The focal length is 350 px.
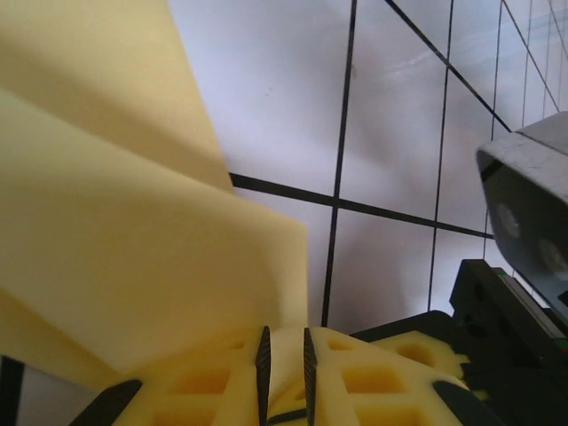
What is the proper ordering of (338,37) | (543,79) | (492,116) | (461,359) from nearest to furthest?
(461,359), (338,37), (492,116), (543,79)

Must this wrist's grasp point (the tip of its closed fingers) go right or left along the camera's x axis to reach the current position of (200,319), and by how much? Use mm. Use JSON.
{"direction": "left", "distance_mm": 25}

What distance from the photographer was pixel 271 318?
119 millimetres

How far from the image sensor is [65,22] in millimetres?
74

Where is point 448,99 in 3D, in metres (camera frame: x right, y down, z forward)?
(0.105, -0.072, 0.219)

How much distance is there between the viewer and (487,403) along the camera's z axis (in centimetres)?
9.2

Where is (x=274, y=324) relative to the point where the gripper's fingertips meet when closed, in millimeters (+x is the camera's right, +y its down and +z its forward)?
(-4, 3, 26)

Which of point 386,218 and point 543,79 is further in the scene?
point 543,79

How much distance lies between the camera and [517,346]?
106mm

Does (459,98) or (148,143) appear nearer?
(148,143)

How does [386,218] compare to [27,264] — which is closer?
[27,264]

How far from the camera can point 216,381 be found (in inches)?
2.85

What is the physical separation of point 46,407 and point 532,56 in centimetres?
49.1

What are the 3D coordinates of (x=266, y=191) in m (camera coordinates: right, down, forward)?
(-0.005, -0.008, 0.116)

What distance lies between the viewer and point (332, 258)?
0.141m

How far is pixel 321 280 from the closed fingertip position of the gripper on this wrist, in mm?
47

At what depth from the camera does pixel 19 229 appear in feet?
0.228

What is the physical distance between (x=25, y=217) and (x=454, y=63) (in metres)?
0.246

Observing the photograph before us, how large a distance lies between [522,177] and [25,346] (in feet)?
0.369

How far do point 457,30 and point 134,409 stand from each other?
0.266 m

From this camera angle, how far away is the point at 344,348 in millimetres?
79

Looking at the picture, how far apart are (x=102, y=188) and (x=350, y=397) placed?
0.223 feet

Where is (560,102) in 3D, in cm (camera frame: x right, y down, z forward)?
(40.8, -16.5, 50.9)

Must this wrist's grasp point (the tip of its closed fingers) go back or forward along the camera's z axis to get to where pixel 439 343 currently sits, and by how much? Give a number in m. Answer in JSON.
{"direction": "forward", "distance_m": 0.018}

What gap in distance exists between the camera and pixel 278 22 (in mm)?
116

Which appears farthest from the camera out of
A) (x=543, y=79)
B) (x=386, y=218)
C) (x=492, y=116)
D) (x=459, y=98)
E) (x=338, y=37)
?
(x=543, y=79)

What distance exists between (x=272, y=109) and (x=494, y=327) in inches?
4.08
